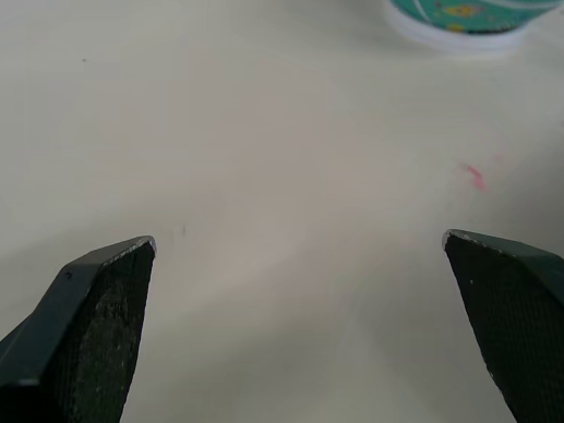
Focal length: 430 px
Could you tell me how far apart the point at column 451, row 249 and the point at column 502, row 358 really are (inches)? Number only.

1.1

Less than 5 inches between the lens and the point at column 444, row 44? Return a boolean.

false

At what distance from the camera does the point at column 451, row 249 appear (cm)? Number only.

10.4

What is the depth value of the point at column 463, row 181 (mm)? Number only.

223

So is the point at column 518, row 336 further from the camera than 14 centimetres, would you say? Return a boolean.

false

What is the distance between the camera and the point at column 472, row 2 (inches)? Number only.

11.1

